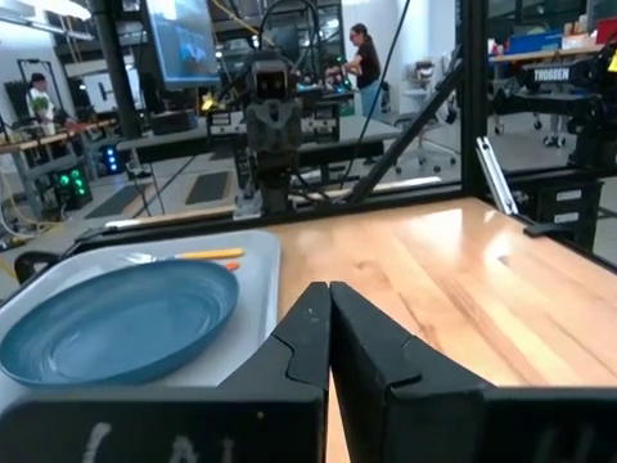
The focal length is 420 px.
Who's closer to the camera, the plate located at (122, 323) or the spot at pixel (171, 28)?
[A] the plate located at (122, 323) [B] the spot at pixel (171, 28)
[A]
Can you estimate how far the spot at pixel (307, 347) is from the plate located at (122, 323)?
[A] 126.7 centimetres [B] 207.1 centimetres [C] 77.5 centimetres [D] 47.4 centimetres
[D]
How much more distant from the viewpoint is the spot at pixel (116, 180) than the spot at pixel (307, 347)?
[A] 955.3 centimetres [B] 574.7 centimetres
[B]
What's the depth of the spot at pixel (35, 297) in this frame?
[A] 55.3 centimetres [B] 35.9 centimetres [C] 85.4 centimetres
[A]
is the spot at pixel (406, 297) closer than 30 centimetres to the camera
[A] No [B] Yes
[A]
